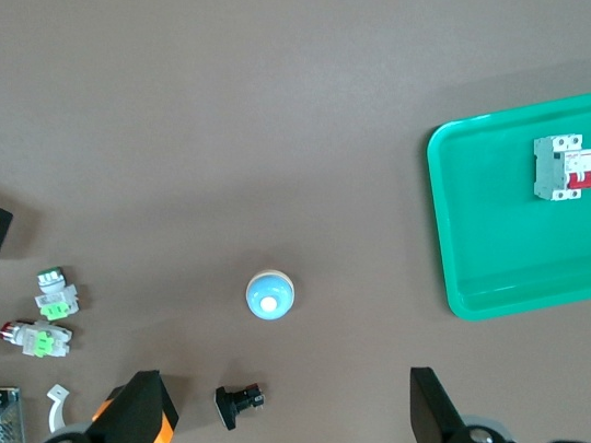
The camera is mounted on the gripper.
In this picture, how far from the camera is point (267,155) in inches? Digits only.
21.2
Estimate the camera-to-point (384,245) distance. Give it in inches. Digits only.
22.0
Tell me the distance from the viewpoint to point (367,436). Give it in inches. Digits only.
24.4
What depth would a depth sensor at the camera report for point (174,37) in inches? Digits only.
20.1
